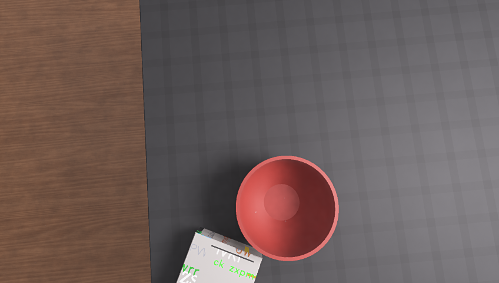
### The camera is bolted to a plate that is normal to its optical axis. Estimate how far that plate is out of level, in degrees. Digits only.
7

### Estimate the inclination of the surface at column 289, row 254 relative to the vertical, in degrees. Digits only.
6

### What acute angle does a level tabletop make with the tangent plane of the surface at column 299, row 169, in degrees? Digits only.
61

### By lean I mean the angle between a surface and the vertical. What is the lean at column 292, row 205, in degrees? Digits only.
90

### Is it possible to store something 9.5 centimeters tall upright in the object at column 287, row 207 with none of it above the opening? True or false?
False

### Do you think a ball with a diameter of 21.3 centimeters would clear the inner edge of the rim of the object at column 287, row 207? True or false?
False

